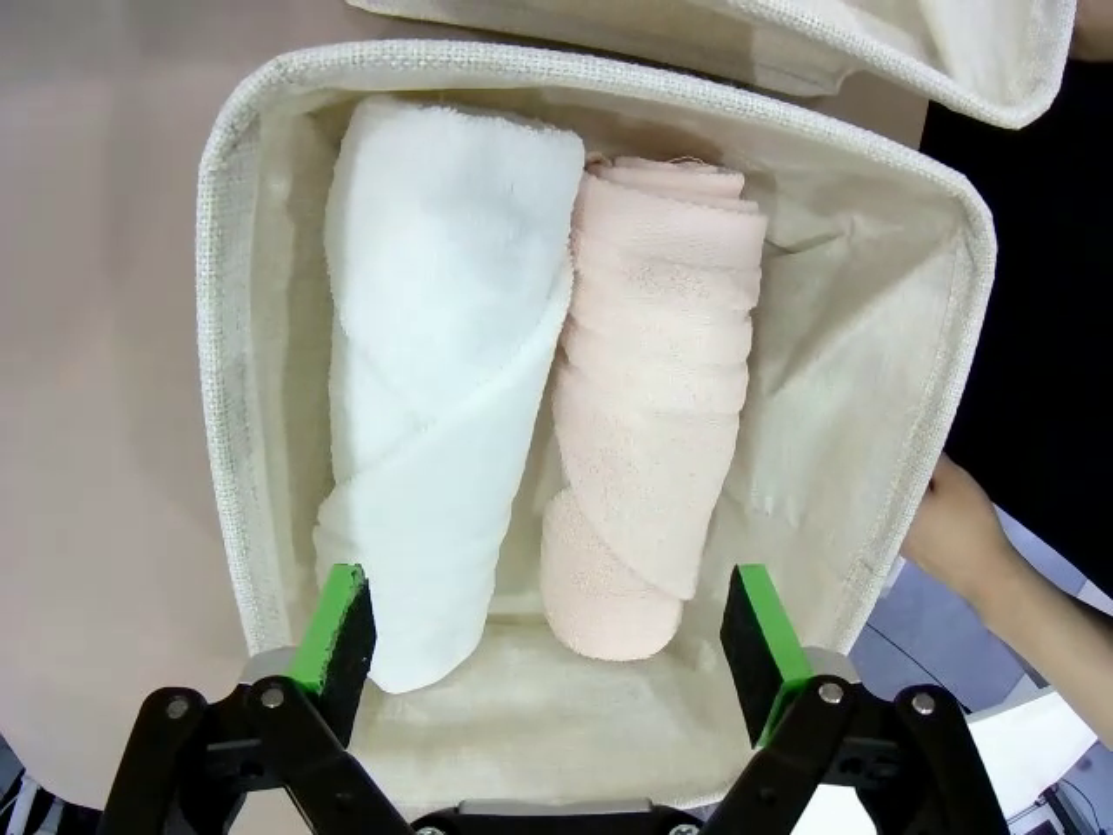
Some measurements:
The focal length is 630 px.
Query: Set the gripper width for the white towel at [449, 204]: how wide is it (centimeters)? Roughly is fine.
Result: Around 7 centimeters
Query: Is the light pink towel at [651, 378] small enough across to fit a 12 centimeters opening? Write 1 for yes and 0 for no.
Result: 1
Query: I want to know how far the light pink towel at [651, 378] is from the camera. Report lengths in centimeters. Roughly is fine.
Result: Around 21 centimeters
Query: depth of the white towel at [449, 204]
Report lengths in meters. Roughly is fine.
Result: Around 0.16 meters
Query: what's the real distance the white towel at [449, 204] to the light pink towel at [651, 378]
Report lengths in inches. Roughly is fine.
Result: Around 3 inches
